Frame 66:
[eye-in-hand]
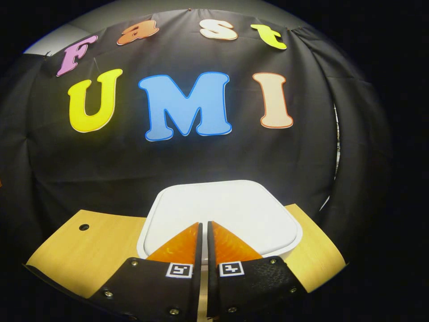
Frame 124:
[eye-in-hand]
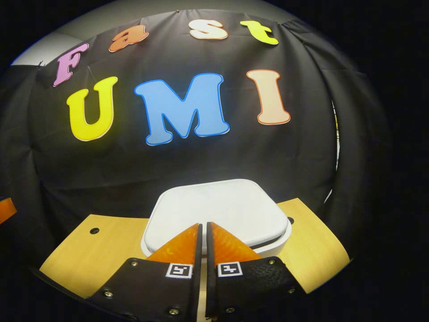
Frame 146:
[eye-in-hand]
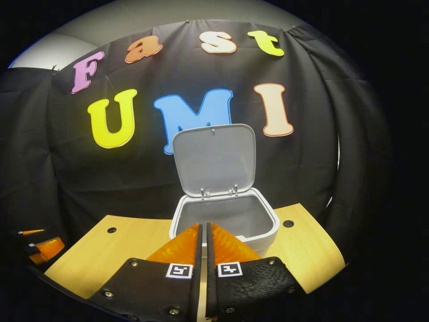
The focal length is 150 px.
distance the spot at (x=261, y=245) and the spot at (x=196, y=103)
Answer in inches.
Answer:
24.1 inches.
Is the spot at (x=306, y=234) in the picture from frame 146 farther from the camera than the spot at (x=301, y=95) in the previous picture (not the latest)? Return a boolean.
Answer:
False
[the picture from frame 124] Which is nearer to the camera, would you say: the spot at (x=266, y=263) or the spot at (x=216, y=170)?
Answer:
The spot at (x=266, y=263).
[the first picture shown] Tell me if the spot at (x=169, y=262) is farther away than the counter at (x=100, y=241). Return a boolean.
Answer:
False
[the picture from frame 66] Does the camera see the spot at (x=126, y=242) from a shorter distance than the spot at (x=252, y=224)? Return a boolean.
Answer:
False
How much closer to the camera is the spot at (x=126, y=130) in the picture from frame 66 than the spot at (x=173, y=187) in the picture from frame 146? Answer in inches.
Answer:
7.9 inches.
